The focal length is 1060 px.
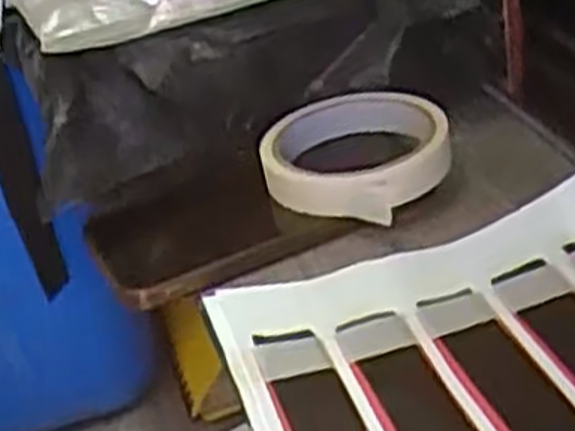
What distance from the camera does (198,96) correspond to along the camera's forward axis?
0.57 m

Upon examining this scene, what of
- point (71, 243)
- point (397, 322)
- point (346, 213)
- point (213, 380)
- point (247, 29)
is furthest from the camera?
point (213, 380)

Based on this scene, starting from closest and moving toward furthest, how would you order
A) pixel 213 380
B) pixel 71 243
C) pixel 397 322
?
pixel 397 322 → pixel 71 243 → pixel 213 380

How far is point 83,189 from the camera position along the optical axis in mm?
537

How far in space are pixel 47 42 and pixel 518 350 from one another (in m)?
0.28

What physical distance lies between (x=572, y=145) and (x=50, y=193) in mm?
268

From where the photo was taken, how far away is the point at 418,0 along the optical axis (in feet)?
1.81

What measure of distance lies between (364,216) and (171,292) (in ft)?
0.32

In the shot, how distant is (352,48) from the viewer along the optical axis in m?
0.56

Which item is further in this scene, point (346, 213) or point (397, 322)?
point (346, 213)

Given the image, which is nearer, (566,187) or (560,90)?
(566,187)

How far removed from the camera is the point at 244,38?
56.1 cm

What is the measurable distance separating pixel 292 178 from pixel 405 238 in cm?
6.4

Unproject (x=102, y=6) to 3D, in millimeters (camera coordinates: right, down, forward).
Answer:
(-92, -104, 528)

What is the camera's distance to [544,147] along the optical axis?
0.53m

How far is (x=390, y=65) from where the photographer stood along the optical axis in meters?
0.57

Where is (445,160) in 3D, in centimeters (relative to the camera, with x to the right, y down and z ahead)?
(7.7, -2.7, 51.0)

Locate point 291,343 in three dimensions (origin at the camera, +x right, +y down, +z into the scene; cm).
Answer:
(0.2, 5.1, 42.2)

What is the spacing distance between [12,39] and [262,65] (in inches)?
6.45

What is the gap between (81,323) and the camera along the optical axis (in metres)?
0.81

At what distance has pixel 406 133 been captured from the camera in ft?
1.85

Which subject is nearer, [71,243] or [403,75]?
[403,75]

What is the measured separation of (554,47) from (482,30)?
0.05 metres
